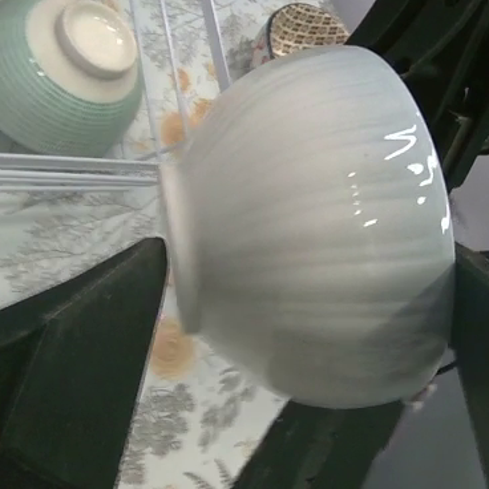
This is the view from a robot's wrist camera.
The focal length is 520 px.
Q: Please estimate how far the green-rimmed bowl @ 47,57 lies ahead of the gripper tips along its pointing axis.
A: The green-rimmed bowl @ 47,57 is 15.7 centimetres ahead.
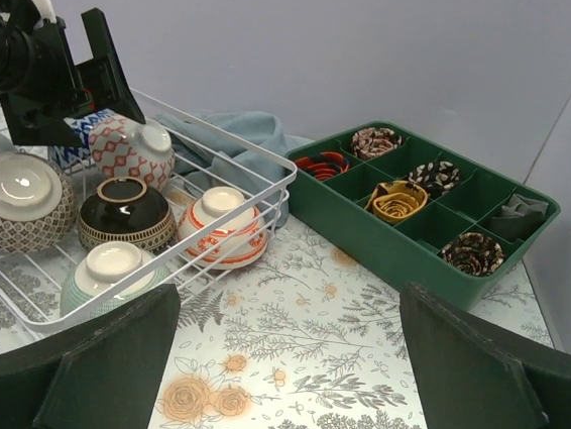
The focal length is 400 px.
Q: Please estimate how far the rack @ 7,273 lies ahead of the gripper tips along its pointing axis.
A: The rack @ 7,273 is 17.7 centimetres ahead.
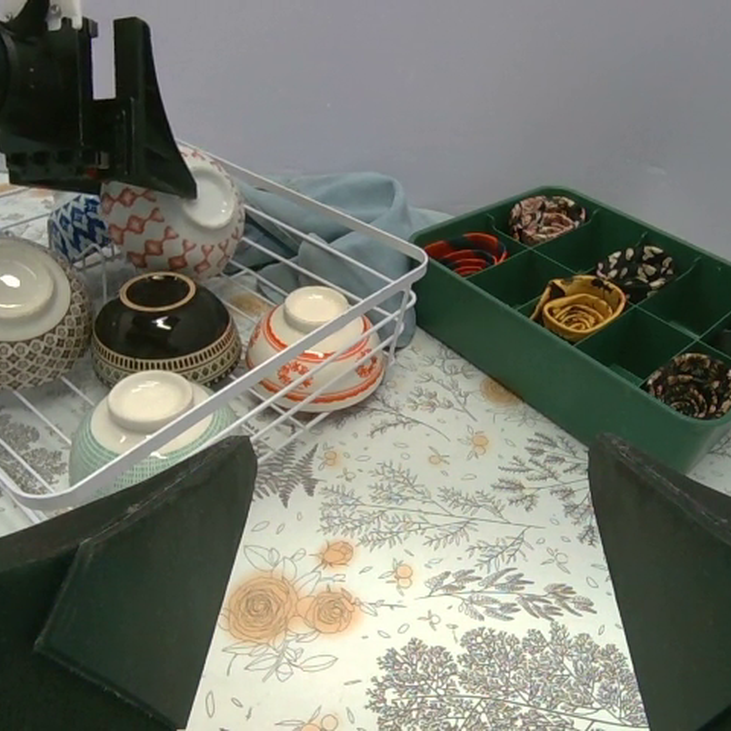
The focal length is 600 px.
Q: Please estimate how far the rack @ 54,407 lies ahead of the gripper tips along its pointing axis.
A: The rack @ 54,407 is 19.1 centimetres ahead.
